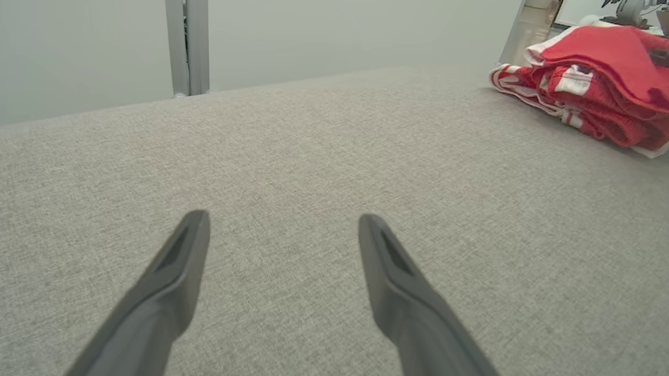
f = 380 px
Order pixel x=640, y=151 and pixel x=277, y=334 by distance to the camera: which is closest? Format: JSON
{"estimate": "pixel x=277, y=334"}
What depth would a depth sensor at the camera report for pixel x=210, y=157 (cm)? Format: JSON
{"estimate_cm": 24.5}
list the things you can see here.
gripper fingers, grey surface, red and white cloth, pale panels, metal upright
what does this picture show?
a gripper's two dark fingers are held over a plain grey fabric-like surface, with a pile of red and white cloth off to the right.
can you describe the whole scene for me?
two blurry dark gripper fingers reach in from the bottom over a mostly empty grey surface. a folded heap of red and white cloth sits in the upper right, with part of some equipment visible behind it. pale panels with a metal upright between them stand along the back.
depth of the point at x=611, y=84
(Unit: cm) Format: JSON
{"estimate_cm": 36.5}
